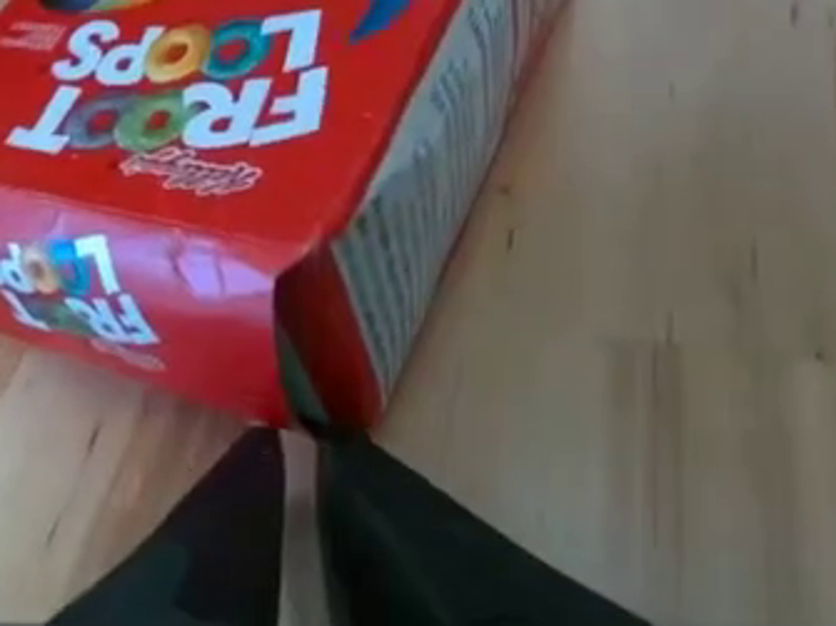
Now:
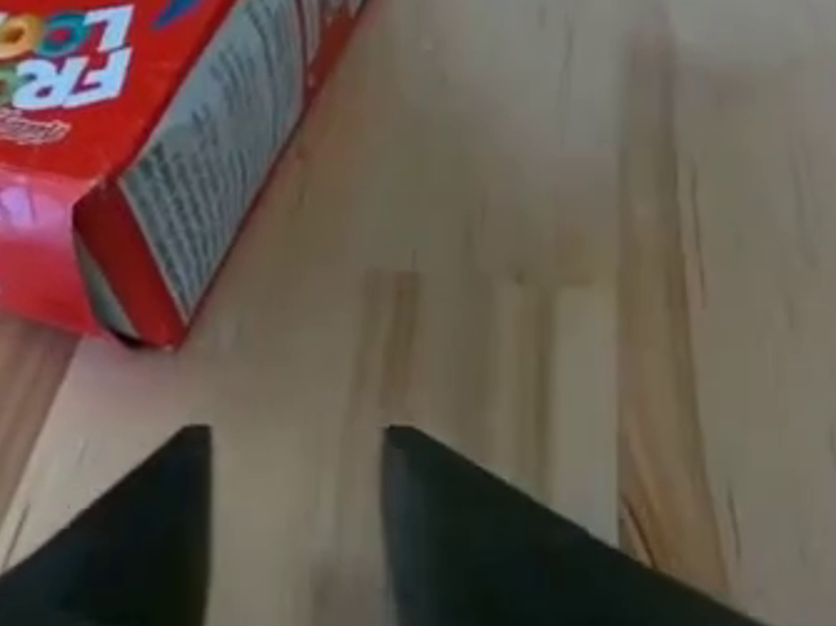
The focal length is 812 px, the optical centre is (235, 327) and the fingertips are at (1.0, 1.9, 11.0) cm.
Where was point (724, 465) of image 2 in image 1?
out of view
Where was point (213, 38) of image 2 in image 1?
[435, 55]
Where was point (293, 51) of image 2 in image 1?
[505, 65]
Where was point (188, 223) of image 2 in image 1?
[398, 286]
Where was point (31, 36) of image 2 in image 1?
[196, 53]
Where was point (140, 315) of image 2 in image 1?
[336, 398]
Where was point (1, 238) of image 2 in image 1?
[176, 311]
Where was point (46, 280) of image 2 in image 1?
[231, 364]
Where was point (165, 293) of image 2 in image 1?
[370, 372]
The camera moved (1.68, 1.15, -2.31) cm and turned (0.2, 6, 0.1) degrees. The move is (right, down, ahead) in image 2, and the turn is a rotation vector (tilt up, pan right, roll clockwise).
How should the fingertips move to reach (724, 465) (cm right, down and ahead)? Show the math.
Same point in image 1: out of view, so can't triangulate
Depth by eye ≈ 10.9 cm
Right of the camera = (x - centre x) * depth / focal length = (724 - 235) * 10.9 / 812 = 6.6 cm
Down from the camera = (y - centre y) * depth / focal length = (465 - 327) * 10.9 / 812 = 1.9 cm
From the fingertips = (right, down, depth) - fingertips = (6.6, 1.9, 10.9) - (1.0, 1.9, 11.0) = (5.6, 0.0, -0.1) cm
If I closed now, would that point be between the fingertips? no
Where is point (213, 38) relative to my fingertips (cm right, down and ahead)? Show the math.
Same point in image 1: (435, 55)
Lens distortion: small
Corrected for the turn = (435, 55) rotated by (-0.2, -6, -0.1) degrees = (346, 63)
Disparity in x = 346 - 213 = 133 px
Pixels from centre = 346 - 235 = 111 px
Depth = (focal length * move right - pixels from centre * move ahead) / disparity = (812 * 1.68 - 111 * (-2.31)) / 133 = (1364.16 - (-256.41)) / 133 = 1620.57 / 133 = 12.2 cm
Right of the camera = (x - centre x) * depth / focal length = (213 - 235) * 12.2 / 812 = -0.3 cm
Down from the camera = (y - centre y) * depth / focal length = (38 - 327) * 12.2 / 812 = -4.3 cm
From the fingertips = (right, down, depth) - fingertips = (-0.3, -4.3, 12.2) - (1.0, 1.9, 11.0) = (-1.3, -6.2, 1.2) cm
If I closed now, would that point be between the fingertips? no
